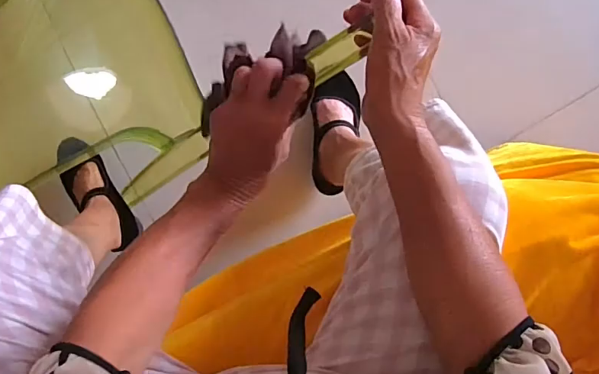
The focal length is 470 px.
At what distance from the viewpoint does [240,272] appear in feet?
2.308

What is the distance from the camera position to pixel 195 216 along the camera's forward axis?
41.1 centimetres

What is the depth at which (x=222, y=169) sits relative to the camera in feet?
1.429

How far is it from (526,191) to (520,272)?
0.103 m

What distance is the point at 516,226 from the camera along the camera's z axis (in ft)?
1.463

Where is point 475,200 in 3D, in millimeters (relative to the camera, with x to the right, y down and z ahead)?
(146, 10, 371)

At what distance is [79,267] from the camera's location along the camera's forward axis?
20.30 inches

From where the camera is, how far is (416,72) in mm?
344

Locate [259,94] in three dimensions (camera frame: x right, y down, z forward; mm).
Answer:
(-36, -85, 422)

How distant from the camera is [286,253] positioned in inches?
27.77

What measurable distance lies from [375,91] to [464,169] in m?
0.110

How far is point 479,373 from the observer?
0.313m

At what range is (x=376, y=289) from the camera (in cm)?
41.3

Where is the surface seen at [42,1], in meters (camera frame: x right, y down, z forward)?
(-0.505, -0.373, 0.776)
